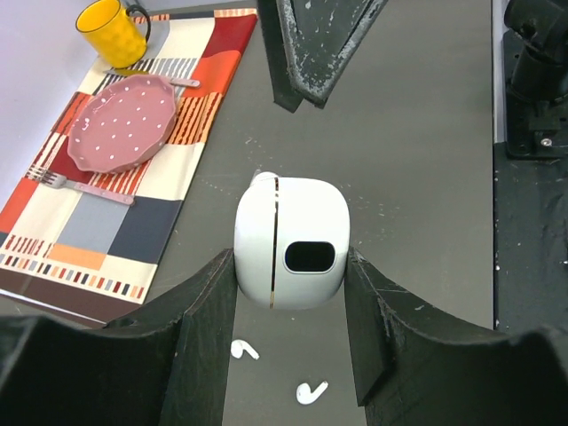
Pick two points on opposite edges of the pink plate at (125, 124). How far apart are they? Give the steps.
True size ≈ 19.1 cm
Edges: (74, 160), (173, 91)
Apparent size = √((173 - 74)² + (160 - 91)²) = 121 px
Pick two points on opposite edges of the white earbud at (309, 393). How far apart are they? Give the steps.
True size ≈ 2.7 cm
Edges: (296, 394), (323, 392)
Apparent size = √((323 - 296)² + (394 - 392)²) = 27 px
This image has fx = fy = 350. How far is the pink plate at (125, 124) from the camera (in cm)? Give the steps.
Distance from the camera = focal length · true size / apparent size = 350 · 19.1 / 121 = 55.2 cm
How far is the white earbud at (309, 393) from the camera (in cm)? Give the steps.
Distance from the camera = focal length · true size / apparent size = 350 · 2.7 / 27 = 35.0 cm
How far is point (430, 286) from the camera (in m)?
0.35
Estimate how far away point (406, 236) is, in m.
0.38
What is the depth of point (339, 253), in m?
0.13
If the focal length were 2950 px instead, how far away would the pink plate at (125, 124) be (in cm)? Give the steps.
Distance from the camera = focal length · true size / apparent size = 2950 · 19.1 / 121 = 465.7 cm
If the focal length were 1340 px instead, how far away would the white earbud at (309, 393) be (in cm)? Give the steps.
Distance from the camera = focal length · true size / apparent size = 1340 · 2.7 / 27 = 134.0 cm
